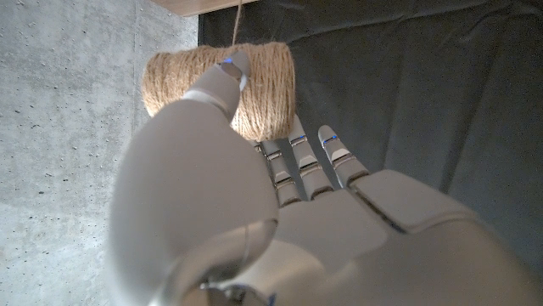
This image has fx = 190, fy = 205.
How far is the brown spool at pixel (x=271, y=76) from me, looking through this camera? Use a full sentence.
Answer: The distance between the camera and the brown spool at pixel (x=271, y=76) comes out to 12.2cm.
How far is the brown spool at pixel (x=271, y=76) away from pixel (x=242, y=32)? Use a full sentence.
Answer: The brown spool at pixel (x=271, y=76) and pixel (x=242, y=32) sit about 55.1cm from each other.
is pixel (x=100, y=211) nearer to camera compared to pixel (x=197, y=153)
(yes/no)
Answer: no
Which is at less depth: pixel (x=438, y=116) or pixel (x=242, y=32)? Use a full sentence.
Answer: Between pixel (x=438, y=116) and pixel (x=242, y=32), the one that comes first in depth is pixel (x=438, y=116).
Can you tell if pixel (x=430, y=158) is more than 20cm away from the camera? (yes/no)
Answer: yes
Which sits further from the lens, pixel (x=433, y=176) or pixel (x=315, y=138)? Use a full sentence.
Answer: Looking at pixel (x=315, y=138) and pixel (x=433, y=176), the one further back is pixel (x=315, y=138).
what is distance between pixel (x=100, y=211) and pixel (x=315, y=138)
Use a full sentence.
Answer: Between pixel (x=100, y=211) and pixel (x=315, y=138), the distance is 78.3cm.
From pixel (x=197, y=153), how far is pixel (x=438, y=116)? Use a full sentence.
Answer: The straight-line distance between pixel (x=197, y=153) and pixel (x=438, y=116) is 37.8cm.
